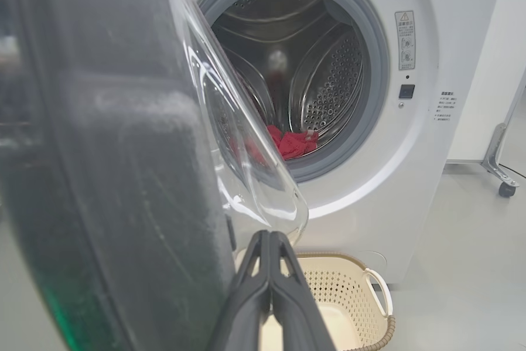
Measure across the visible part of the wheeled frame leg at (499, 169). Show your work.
True size ~ 22.9 cm
Edge pixels: (492, 137), (505, 197)
Size in the image = sqrt((505 - 492)**2 + (197 - 137)**2) = 61 px
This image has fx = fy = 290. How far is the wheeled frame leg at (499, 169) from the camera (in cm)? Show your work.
Depth = focal length * true size / size in the image = 290 * 22.9 / 61 = 108.9 cm
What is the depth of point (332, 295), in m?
0.609
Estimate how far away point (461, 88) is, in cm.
41.8
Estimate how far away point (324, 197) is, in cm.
54.2
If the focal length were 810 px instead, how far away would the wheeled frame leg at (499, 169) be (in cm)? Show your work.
Depth = focal length * true size / size in the image = 810 * 22.9 / 61 = 304.1 cm
